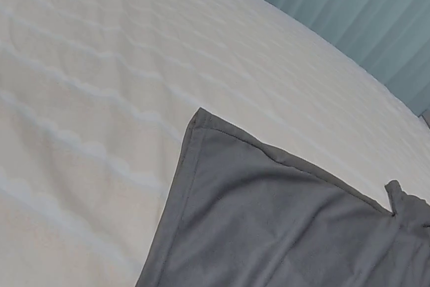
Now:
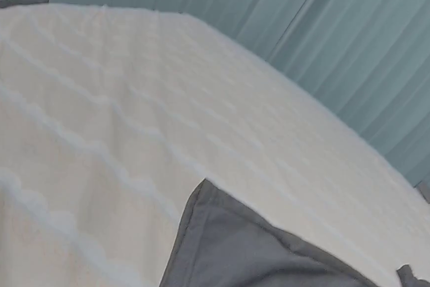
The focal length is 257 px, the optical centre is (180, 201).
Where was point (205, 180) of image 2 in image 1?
[200, 109]
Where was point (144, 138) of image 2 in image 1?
[146, 81]
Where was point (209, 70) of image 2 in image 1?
[199, 13]
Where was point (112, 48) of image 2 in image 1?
[106, 6]
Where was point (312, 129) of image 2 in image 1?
[305, 61]
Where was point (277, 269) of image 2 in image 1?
[264, 174]
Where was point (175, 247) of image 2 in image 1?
[180, 160]
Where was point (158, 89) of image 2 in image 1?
[154, 38]
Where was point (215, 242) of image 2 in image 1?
[211, 154]
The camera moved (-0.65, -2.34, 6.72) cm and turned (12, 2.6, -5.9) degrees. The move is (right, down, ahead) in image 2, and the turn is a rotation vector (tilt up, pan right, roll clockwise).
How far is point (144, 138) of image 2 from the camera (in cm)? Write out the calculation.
Same point in image 1: (146, 81)
Lens distortion: too large to triangulate
Depth ≈ 27.4 cm
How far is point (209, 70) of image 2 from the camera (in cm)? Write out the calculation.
Same point in image 1: (199, 13)
Lens distortion: too large to triangulate
Depth ≈ 55.3 cm
